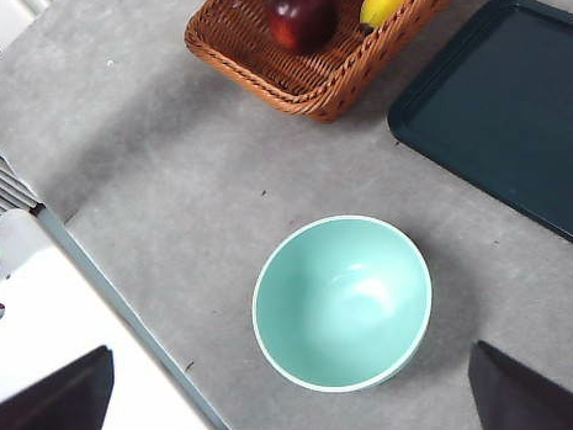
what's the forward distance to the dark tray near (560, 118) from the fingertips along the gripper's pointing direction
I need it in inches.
~12.2 in.
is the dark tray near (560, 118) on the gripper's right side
Yes.
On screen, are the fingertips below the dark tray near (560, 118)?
Yes.
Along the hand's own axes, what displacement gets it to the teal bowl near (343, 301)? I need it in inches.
Right by 1.5 in / down by 5.0 in / forward by 10.1 in.
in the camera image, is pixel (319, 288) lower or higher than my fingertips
Higher.
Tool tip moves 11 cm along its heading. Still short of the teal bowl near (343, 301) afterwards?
Yes.
